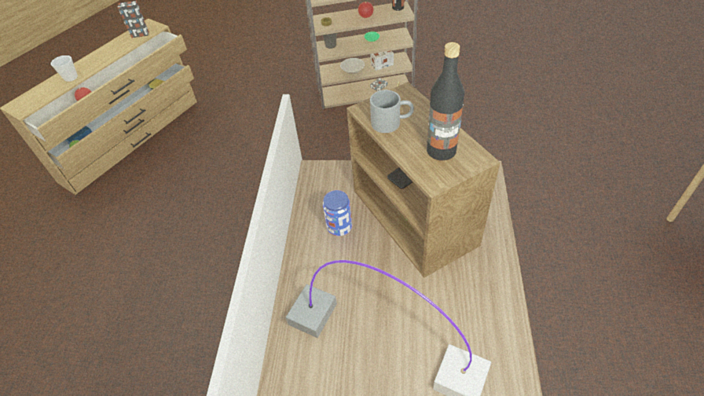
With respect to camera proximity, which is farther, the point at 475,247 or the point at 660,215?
the point at 660,215

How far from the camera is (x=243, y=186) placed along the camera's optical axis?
8.414 ft

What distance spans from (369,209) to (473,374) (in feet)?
2.016

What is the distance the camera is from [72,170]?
2.518 metres

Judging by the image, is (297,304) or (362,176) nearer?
(297,304)

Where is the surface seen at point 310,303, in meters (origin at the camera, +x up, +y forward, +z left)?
(-0.286, 1.337, 0.112)

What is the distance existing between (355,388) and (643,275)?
58.82 inches

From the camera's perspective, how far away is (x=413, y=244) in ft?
4.920

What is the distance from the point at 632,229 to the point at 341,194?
1.518m

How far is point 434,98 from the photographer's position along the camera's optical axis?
1111mm

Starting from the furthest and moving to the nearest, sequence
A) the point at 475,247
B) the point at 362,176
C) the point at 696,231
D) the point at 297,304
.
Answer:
the point at 696,231, the point at 362,176, the point at 475,247, the point at 297,304

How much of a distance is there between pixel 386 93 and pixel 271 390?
82.1 cm

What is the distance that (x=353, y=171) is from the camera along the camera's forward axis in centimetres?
158.0

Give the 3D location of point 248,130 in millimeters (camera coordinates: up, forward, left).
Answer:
(387, 2846, 595)

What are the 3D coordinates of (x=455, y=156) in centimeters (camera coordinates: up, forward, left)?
(10.4, 124.5, -26.0)

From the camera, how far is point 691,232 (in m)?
2.211

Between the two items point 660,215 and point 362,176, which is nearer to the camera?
point 362,176

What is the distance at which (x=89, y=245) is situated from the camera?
2376mm

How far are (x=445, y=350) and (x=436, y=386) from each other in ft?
0.380

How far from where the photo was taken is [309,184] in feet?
5.588

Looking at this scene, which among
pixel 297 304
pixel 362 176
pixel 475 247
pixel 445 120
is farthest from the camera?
pixel 362 176

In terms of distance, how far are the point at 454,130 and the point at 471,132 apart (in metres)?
1.621

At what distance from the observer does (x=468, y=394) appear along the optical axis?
1161mm
